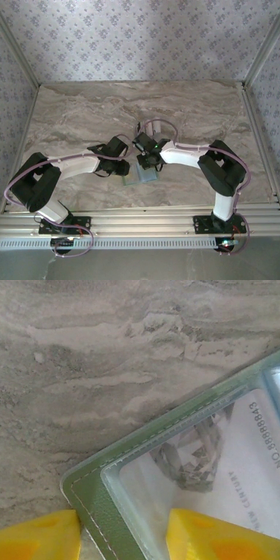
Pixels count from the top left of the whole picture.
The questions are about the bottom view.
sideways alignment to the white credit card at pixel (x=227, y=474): 3.4 cm to the right
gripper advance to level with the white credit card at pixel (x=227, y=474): 0.9 cm
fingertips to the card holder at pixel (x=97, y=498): 1.2 cm
